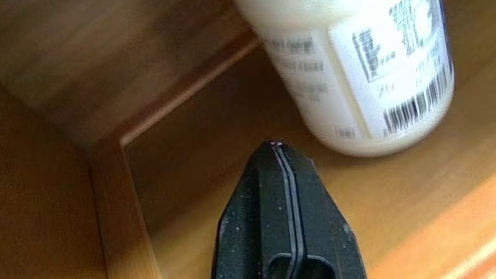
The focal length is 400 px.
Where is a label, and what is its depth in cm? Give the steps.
Position in the image: (369, 73)
Edge pixels: (295, 98), (444, 31)
Apparent size = √((444 - 295)² + (98 - 31)²) = 163 px
Physical size ≈ 4.5 cm
Depth = focal length · physical size / apparent size = 400 · 4.5 / 163 = 11.0 cm
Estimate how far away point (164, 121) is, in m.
0.200
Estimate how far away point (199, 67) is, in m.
0.208
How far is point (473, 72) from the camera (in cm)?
12.9
